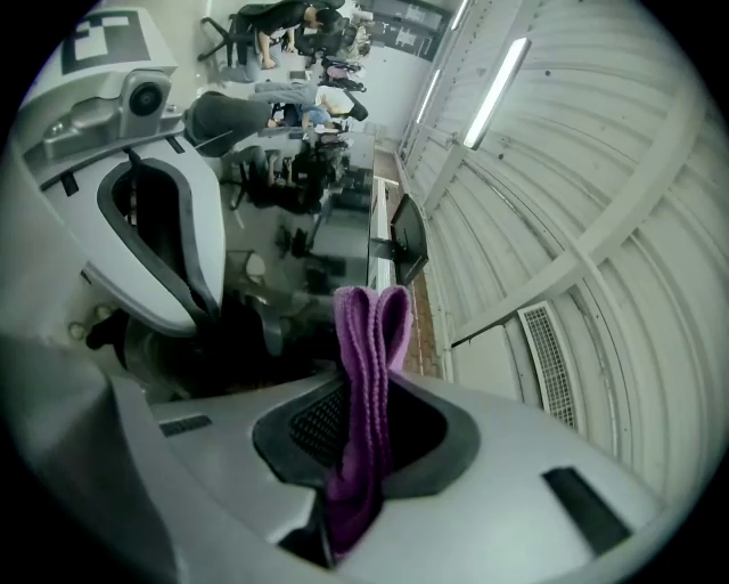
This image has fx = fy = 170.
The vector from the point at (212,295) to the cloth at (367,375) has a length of 85 mm.
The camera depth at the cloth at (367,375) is 87 mm.
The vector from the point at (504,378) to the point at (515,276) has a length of 763 mm.
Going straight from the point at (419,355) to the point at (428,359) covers 83 mm.
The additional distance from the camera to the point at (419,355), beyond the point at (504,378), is 548 mm.
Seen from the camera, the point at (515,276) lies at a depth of 1049 mm.
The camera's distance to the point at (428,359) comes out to 1238 mm.
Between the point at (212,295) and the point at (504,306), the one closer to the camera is the point at (212,295).
